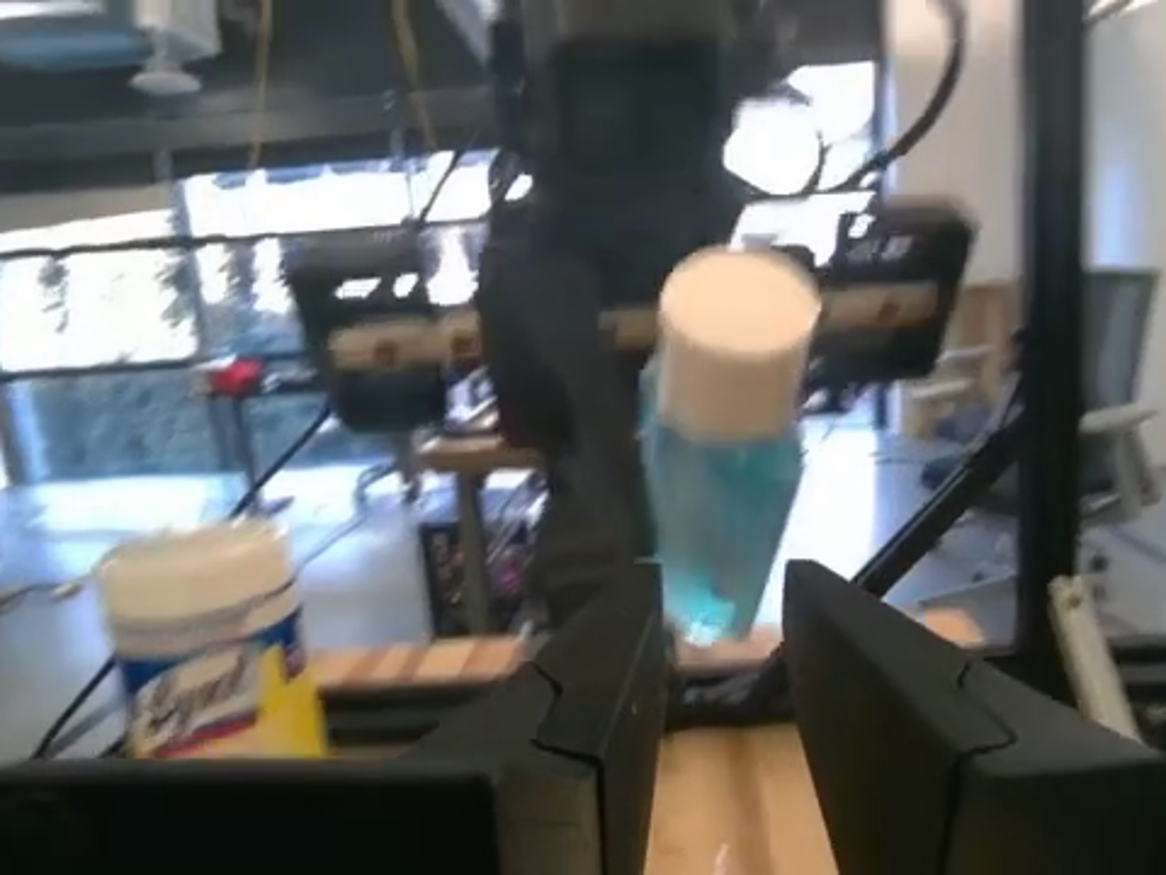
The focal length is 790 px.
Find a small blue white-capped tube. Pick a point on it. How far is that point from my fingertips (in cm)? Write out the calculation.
Where the fingertips would meet: at (731, 582), depth ~ 11.0 cm
Small blue white-capped tube: at (737, 300), depth ~ 11.4 cm
Forward = object depth - fingertip depth = 11.4 - 11.0 = 0.4 cm
Right of the fingertips ~ 0.1 cm
Down from the fingertips ~ -4.0 cm
Total distance = sqrt(forward**2 + right**2 + down**2) = sqrt(0.4**2 + 0.1**2 + (-4.0)**2) = 4.0 cm
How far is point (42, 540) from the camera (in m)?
4.06
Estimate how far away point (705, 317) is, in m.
0.11
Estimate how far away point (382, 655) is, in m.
0.79
